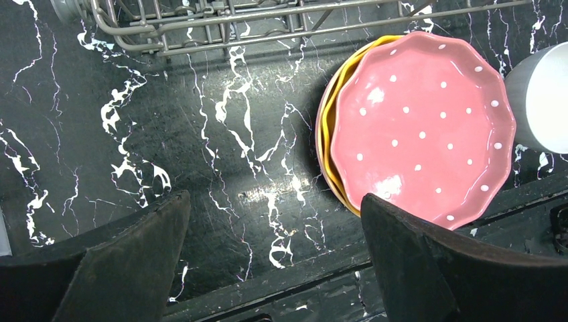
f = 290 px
To push the bowl at 537,78 off the nearer of the photo's left and right edges, which side of it do I poke, left or right?

left

Does a leftward nudge carry the bowl at 537,78 toward the centre or away from the centre of the image?

toward the centre

